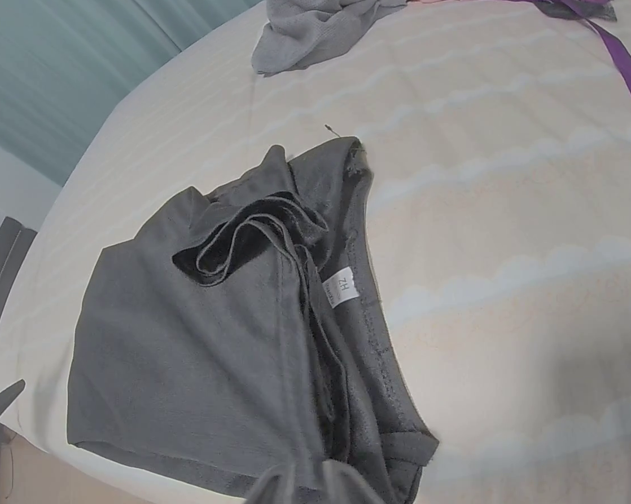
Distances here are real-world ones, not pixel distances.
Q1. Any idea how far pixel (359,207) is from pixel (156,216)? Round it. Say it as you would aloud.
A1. nineteen centimetres

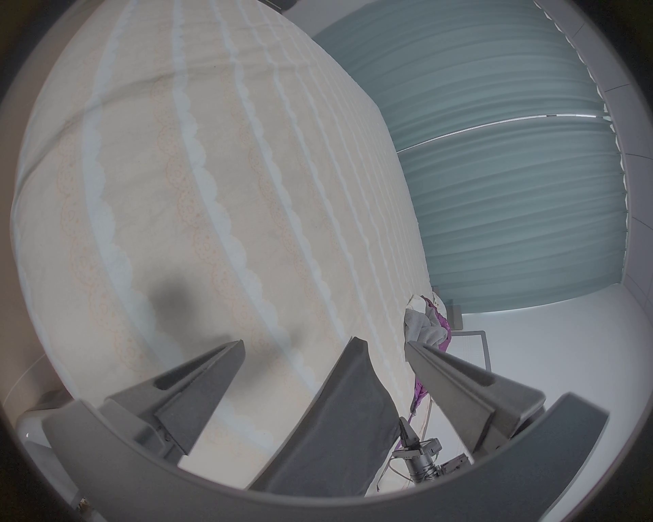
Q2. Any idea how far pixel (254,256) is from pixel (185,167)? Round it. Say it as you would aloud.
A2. nine centimetres

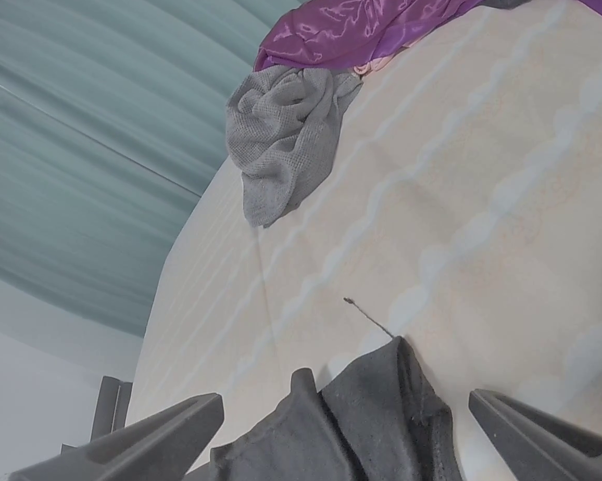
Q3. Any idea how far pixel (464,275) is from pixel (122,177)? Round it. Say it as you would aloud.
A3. one hundred eighty-five centimetres

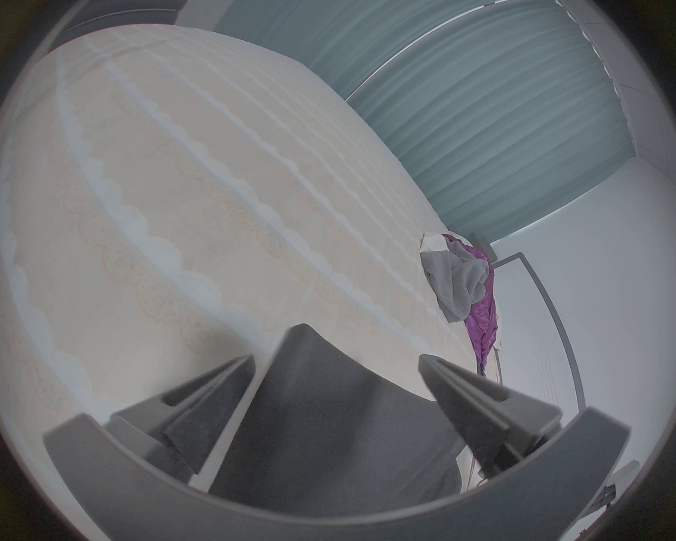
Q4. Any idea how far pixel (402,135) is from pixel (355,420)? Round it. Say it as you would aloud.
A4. one hundred fifty-six centimetres

